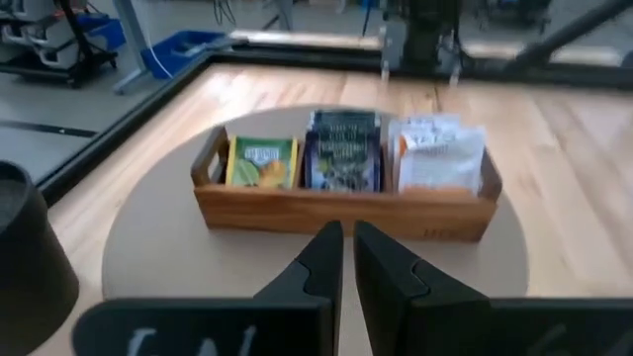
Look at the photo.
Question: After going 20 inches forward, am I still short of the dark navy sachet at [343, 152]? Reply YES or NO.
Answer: NO

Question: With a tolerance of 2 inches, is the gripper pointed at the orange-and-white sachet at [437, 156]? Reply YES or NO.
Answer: NO

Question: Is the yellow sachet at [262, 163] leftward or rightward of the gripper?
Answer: Left

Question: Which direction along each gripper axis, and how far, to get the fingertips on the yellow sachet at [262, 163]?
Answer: Left: 2.4 inches, down: 1.1 inches and forward: 7.1 inches

